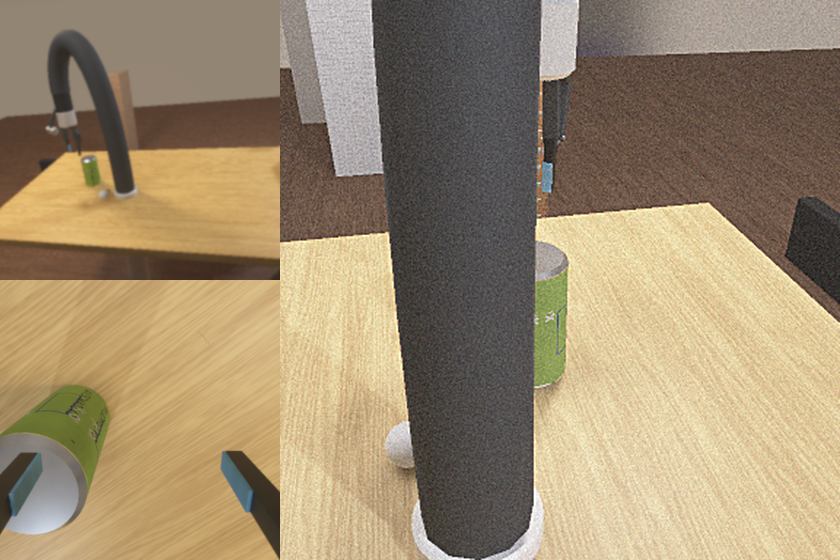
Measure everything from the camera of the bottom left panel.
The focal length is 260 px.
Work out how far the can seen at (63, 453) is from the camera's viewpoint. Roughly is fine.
14 centimeters
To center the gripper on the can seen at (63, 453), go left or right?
Left
